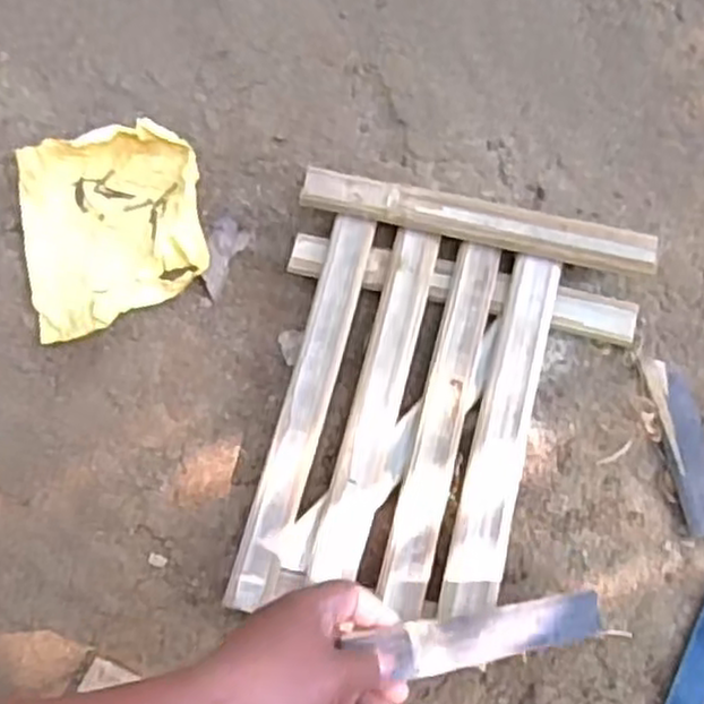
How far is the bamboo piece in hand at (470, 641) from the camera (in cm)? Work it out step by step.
Endpoints: (341, 648), (598, 597)
Actual size ≈ 16.7 cm
Size in pixels = √((598 - 341)² + (648 - 597)²) = 262 px
Focal length ≈ 820 px
Distance = focal length × actual size / size in pixels = 820 × 16.7 / 262 = 52.3 cm
